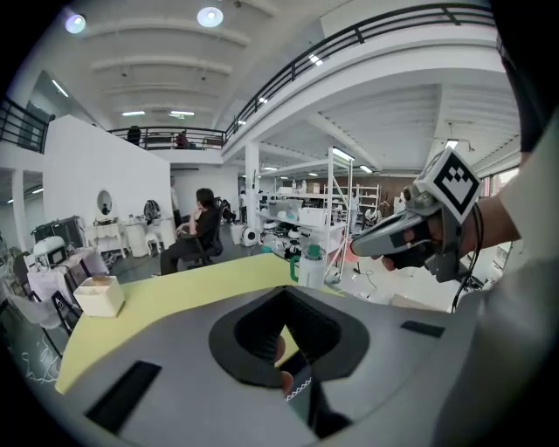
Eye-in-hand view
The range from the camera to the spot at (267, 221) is 283.4 centimeters.
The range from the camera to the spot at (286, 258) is 251.0 centimeters.
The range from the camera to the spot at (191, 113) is 490.4 centimeters.
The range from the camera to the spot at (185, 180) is 458.0 centimeters.
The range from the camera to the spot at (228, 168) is 569.9 centimeters.
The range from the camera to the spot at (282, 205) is 232.0 centimeters.
